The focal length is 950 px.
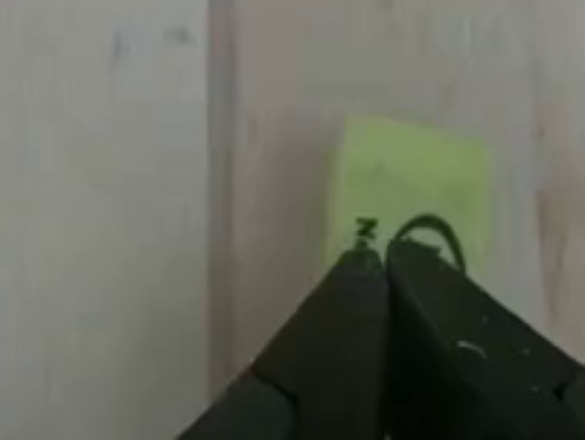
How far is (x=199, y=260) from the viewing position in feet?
0.391

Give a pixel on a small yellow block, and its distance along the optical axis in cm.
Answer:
[403, 173], 12.4 cm

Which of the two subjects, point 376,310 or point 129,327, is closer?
point 376,310

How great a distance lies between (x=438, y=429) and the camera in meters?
0.082

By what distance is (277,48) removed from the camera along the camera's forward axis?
12.3cm

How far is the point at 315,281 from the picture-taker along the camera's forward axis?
0.122 m

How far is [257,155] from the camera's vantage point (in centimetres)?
12.1

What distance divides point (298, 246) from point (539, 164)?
0.035 metres

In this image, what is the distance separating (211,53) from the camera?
0.121 meters

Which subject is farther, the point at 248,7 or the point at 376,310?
the point at 248,7

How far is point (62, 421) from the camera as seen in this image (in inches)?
4.53

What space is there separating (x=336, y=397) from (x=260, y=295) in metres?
0.051

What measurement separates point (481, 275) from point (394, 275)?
0.032 m

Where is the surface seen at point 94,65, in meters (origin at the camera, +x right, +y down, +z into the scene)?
(-0.025, -0.020, 0.118)

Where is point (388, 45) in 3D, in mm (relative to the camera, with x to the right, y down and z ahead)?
(13, -24, 126)

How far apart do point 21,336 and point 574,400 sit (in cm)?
6.9

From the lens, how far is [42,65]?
0.385ft
